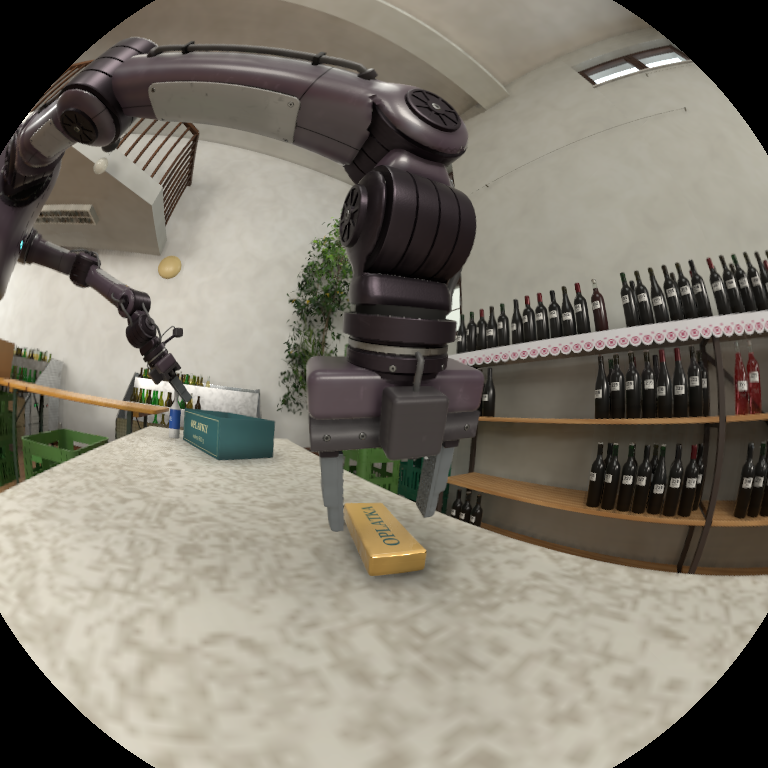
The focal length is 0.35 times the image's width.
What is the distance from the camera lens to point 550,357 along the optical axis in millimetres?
1433

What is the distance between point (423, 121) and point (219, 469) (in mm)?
506

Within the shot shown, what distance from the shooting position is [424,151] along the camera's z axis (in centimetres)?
11.3

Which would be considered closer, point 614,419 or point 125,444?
point 125,444

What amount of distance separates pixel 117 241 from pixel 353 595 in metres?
4.131

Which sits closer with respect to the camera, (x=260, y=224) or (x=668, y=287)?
(x=668, y=287)

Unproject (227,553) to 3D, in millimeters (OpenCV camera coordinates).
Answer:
(-120, 130, 154)

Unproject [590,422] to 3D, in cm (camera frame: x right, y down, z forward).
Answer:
(92.9, 17.3, 95.6)

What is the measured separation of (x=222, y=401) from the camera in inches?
103.44

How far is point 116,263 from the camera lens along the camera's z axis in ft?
6.525

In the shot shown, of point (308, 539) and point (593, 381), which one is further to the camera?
point (593, 381)

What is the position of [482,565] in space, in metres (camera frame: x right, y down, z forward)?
(0.080, 0.148, 0.175)

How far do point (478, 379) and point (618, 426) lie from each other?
157.8cm

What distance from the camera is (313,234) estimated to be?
365.9 cm

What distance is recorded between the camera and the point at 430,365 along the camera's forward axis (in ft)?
0.471

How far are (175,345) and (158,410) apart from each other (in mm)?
1824

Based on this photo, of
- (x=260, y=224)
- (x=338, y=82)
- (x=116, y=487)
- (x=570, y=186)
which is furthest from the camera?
(x=260, y=224)

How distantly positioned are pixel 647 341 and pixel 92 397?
3175mm

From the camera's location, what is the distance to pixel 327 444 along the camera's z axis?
149 millimetres

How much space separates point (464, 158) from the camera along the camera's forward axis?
7.485 feet

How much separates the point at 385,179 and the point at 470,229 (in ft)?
0.176

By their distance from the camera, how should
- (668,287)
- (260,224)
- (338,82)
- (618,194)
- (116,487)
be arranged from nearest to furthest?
(338,82)
(116,487)
(668,287)
(618,194)
(260,224)

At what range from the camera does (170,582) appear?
0.096m
